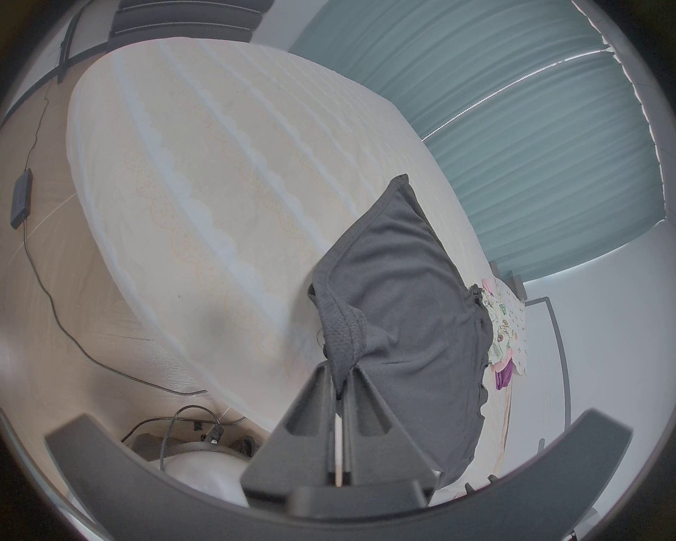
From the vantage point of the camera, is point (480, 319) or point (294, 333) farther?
point (480, 319)

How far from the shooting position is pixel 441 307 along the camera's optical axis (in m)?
0.287

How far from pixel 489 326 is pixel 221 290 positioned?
2.242 feet

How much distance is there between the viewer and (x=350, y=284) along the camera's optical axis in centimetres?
17.1

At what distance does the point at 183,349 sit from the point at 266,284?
0.235ft

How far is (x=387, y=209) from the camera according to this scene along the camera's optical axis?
10.35 inches

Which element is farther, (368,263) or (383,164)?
(383,164)

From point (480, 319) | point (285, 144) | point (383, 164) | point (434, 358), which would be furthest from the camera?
point (480, 319)

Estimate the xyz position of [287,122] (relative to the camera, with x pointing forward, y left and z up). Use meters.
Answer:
(0.190, 0.064, 0.189)

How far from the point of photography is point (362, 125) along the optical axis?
1.143ft

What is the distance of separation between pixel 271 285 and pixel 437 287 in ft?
0.941

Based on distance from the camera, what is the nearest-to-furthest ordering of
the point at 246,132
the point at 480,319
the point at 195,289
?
the point at 195,289 → the point at 246,132 → the point at 480,319

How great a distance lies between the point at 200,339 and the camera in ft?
0.308

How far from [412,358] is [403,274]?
106mm

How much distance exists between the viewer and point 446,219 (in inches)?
21.68

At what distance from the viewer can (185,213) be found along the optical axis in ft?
0.325

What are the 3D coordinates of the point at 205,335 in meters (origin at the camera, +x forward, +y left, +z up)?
(0.095, 0.082, -0.040)

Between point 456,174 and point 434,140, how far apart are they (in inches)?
13.23

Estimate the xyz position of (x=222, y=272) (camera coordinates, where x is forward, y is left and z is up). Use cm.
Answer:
(10.9, 7.5, -0.1)

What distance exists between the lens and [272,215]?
5.70 inches

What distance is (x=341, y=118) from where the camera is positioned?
29.2 cm

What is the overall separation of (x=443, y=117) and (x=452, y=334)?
64.04 inches

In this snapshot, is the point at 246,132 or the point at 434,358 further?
the point at 434,358
